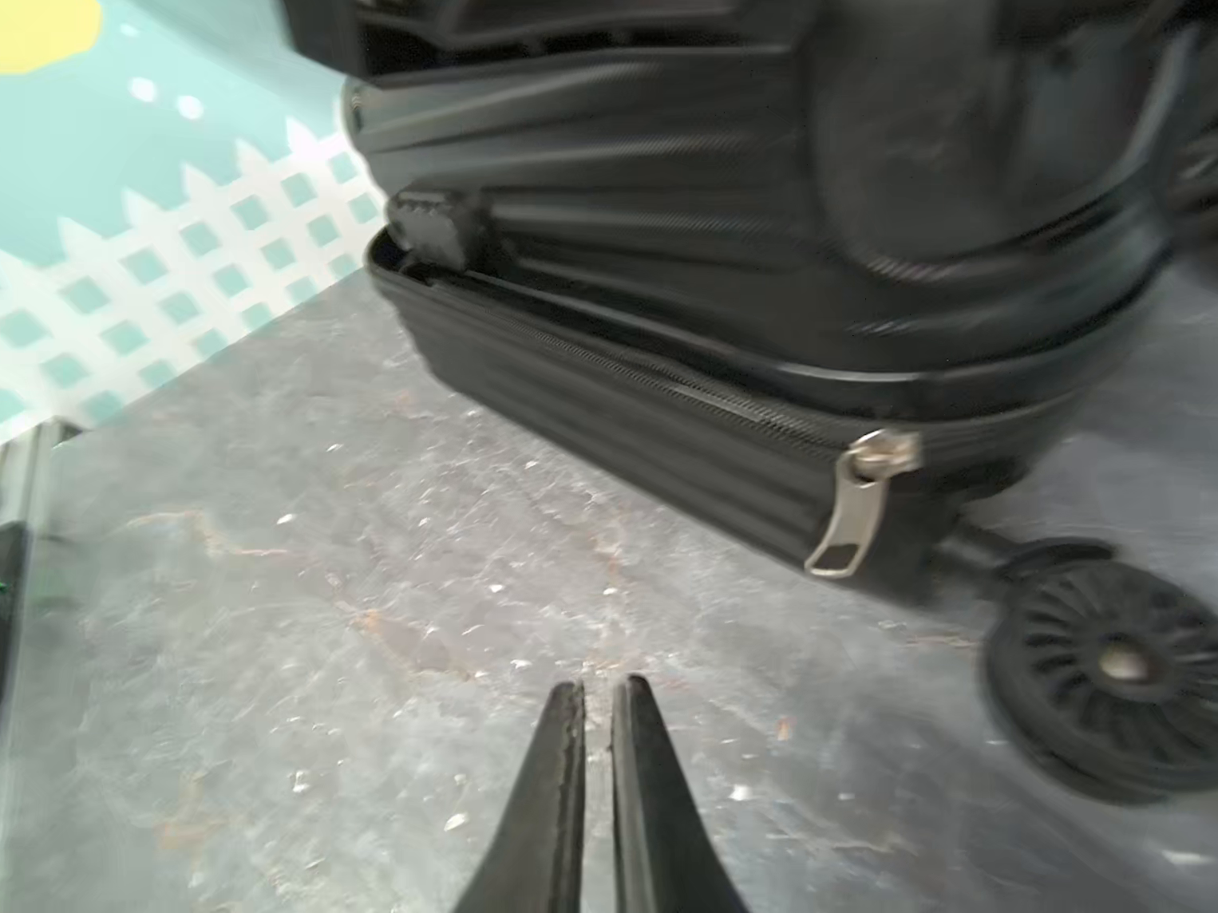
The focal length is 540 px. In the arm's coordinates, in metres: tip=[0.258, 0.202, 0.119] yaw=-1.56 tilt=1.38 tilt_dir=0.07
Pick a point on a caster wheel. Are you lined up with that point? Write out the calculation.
Caster wheel: pixel (1125, 685)
Going straight down, the gripper lands at: (704, 906)
Error right in the picture ≈ 0.122 m
Error up in the picture ≈ 0.029 m
Picture right, in the arm's axes = (cos(yaw), sin(yaw)) = (cos(-1.56), sin(-1.56)) = (0.011, -1.000)
Picture up, in the arm's axes = (-sin(yaw), cos(yaw)) = (1.000, 0.011)
Move = error right * picture right + error up * picture up = 0.122 * (0.011, -1.000) + 0.029 * (1.000, 0.011) = (0.030, -0.122) m
Goal = tip + move = (0.258, 0.202) + (0.030, -0.122) = (0.288, 0.080) m
Distance to move = sqrt(0.030^2 + (-0.122)^2) = 0.126 m
Lined up (within 0.02 m)? 0.126 >= 0.02, so no
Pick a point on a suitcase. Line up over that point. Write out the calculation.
Suitcase: pixel (774, 236)
Going straight down, the gripper lands at: (704, 906)
Error right in the picture ≈ 0.052 m
Error up in the picture ≈ 0.081 m
Picture right, in the arm's axes = (cos(yaw), sin(yaw)) = (cos(-1.56), sin(-1.56)) = (0.011, -1.000)
Picture up, in the arm's axes = (-sin(yaw), cos(yaw)) = (1.000, 0.011)
Move = error right * picture right + error up * picture up = 0.052 * (0.011, -1.000) + 0.081 * (1.000, 0.011) = (0.082, -0.051) m
Goal = tip + move = (0.258, 0.202) + (0.082, -0.051) = (0.340, 0.151) m
Distance to move = sqrt(0.082^2 + (-0.051)^2) = 0.097 m
Lined up before moving (within 0.02 m)? 0.097 >= 0.02, so no
